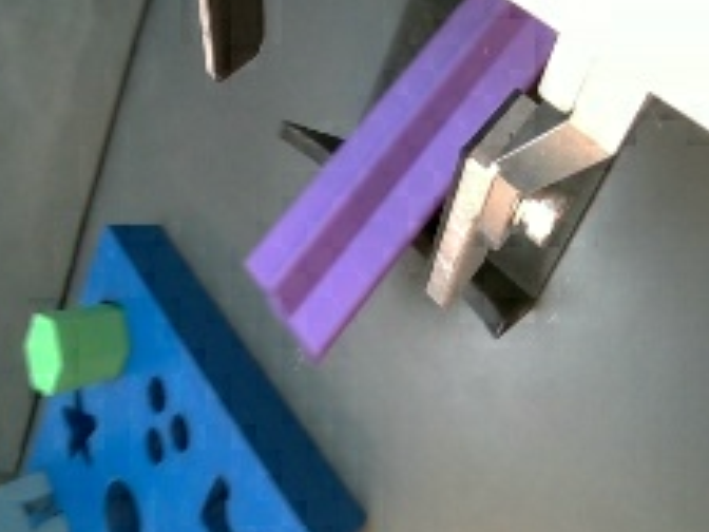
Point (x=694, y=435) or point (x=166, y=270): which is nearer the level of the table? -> point (x=694, y=435)
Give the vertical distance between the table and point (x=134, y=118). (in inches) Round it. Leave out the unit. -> 0
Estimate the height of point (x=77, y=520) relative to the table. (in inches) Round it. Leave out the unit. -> 2
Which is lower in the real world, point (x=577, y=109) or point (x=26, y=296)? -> point (x=26, y=296)
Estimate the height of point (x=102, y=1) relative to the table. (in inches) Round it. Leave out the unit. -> 1
